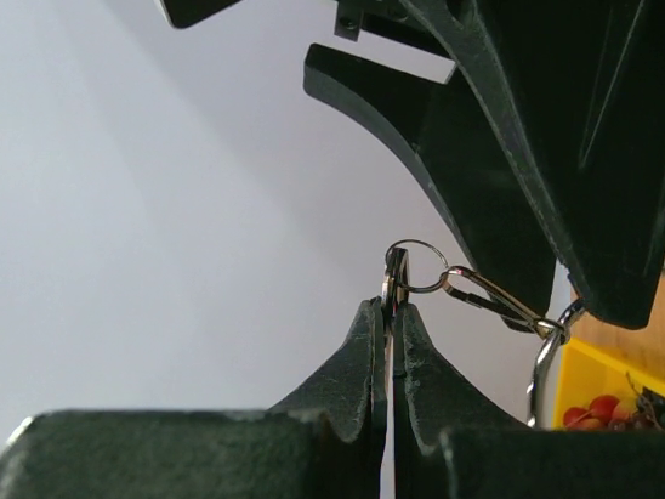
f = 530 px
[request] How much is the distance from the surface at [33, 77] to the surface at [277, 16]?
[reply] Approximately 0.367 m
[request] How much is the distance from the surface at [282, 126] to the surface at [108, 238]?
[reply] Approximately 0.294 m
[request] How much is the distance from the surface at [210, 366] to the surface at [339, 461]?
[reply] Approximately 0.740 m
